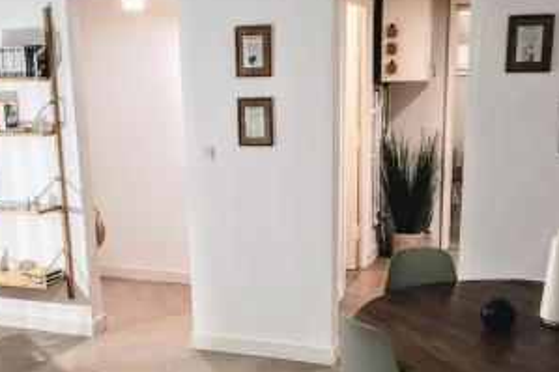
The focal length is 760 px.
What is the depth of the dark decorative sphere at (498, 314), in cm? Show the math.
Endpoints: (480, 314), (516, 314)
Physical size ≈ 12.1 cm
Apparent size = 516 - 480 = 36 px
Depth = focal length * physical size / apparent size = 760 * 12.1 / 36 = 255.4 cm
